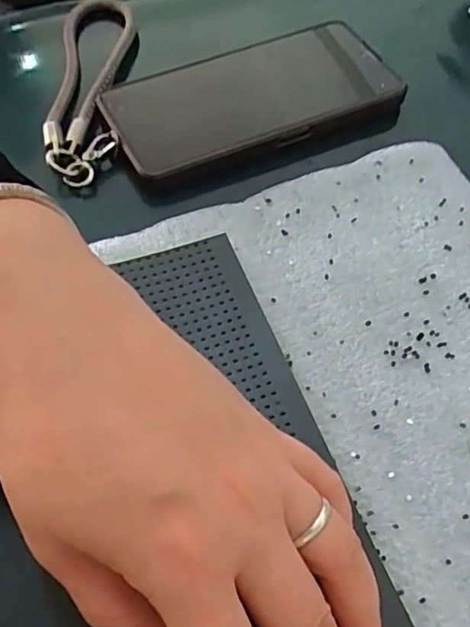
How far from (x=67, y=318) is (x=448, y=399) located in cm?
16.3

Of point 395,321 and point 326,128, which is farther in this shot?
point 326,128

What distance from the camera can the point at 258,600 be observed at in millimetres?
142

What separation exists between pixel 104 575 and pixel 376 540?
10.8 centimetres

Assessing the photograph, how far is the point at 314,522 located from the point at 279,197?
187 millimetres

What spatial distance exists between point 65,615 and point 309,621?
14.0cm

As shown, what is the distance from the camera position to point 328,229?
289mm

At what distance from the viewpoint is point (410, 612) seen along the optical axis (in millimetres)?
187

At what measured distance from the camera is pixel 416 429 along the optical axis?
8.93 inches

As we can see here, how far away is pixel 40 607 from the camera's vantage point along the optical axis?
0.750 ft

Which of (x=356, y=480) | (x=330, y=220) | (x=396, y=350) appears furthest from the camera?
(x=330, y=220)

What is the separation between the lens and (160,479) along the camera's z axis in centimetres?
13.6

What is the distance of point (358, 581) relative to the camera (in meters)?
0.160

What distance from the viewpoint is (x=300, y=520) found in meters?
0.158

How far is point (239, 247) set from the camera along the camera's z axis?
28.3 cm

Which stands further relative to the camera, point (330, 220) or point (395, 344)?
point (330, 220)

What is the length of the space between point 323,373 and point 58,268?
13.0cm

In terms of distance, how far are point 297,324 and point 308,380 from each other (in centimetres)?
3.0

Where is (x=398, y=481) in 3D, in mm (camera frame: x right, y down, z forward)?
(66, 68, 215)

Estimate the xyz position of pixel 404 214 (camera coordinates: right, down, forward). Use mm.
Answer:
(87, -49, 295)

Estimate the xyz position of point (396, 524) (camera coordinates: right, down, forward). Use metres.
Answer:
(0.063, 0.082, 0.205)

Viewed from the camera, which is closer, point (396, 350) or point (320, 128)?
point (396, 350)

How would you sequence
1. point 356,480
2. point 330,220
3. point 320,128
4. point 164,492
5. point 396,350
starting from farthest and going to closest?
point 320,128, point 330,220, point 396,350, point 356,480, point 164,492
